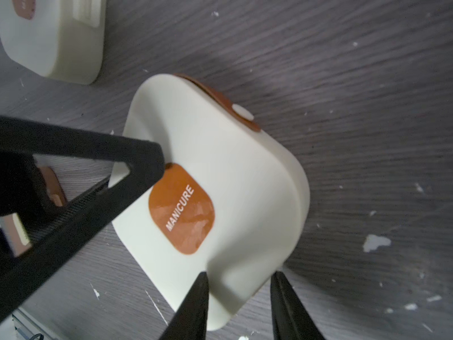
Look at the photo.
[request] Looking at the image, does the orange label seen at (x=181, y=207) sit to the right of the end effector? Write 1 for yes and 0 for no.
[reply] 0
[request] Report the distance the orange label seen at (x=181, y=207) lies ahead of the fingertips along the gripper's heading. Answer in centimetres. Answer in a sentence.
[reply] The approach depth from the fingertips to the orange label seen at (x=181, y=207) is about 1.4 cm.
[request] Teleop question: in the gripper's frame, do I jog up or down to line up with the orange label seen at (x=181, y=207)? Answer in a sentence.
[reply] To aim directly at the orange label seen at (x=181, y=207), the end effector must shift, in its own frame, up.
